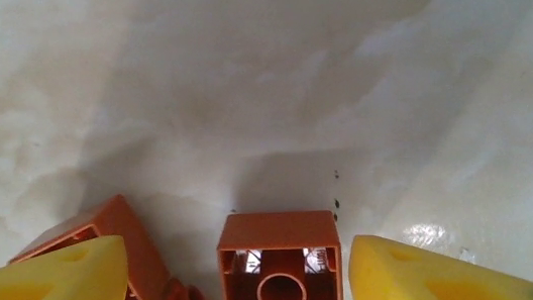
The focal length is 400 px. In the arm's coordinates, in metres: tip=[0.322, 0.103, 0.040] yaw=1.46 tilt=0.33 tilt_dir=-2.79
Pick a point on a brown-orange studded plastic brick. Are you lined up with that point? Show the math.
Brown-orange studded plastic brick: at (280, 260)
Where the gripper would land: (245, 230)
Gap right in the image: about 0.009 m
Gap up in the image: about -0.008 m
Image right, in the arm's axes = (cos(yaw), sin(yaw)) = (cos(1.46), sin(1.46)) = (0.111, 0.994)
Image up, in the arm's axes = (-sin(yaw), cos(yaw)) = (-0.994, 0.111)
Move = gap right * image right + gap up * image up = 0.009 * (0.111, 0.994) + (-0.008) * (-0.994, 0.111) = (0.009, 0.008) m
Goal = tip + move = (0.322, 0.103) + (0.009, 0.008) = (0.331, 0.111) m
Length of the move = sqrt(0.009^2 + 0.008^2) = 0.012 m
Lined up (within 0.02 m)? 0.012 < 0.02, so yes
